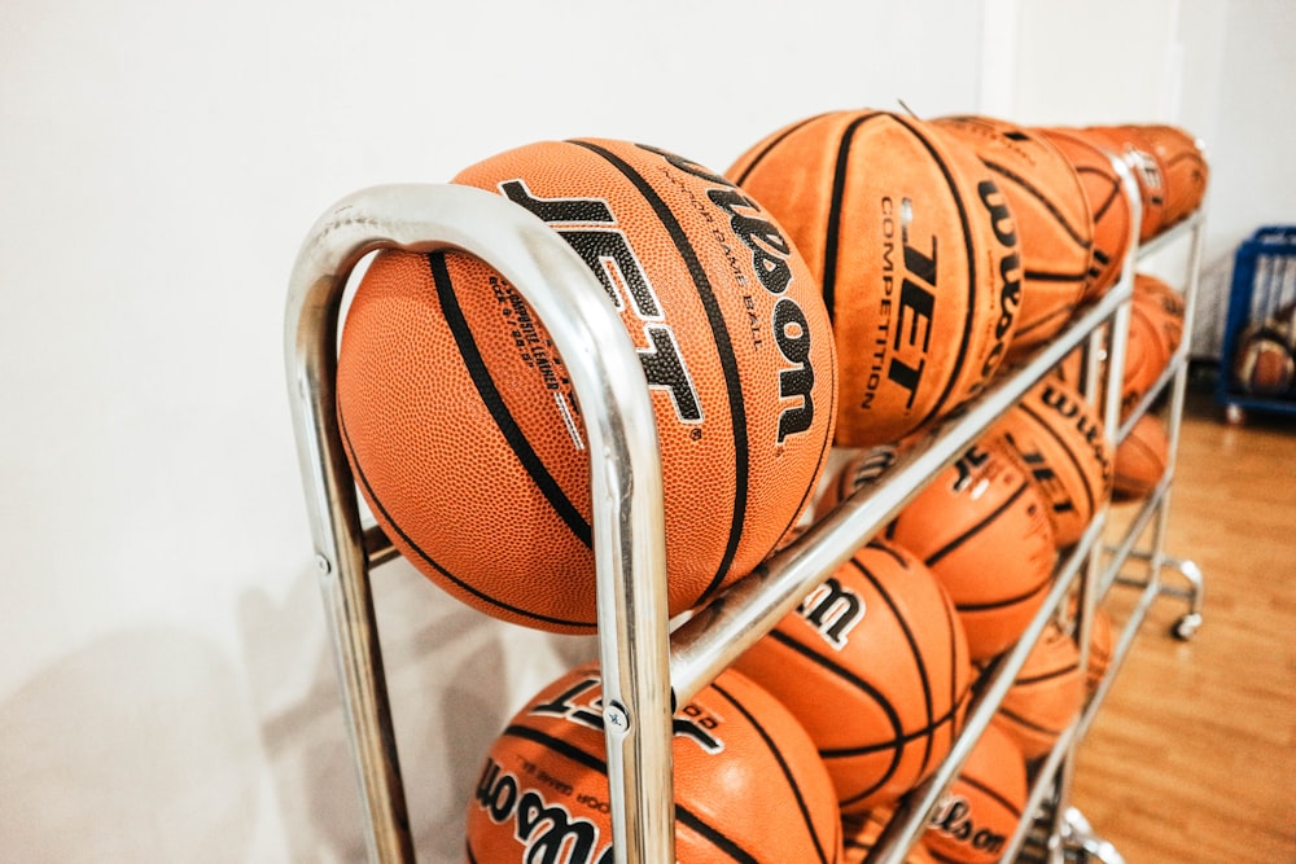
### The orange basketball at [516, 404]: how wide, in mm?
235 millimetres

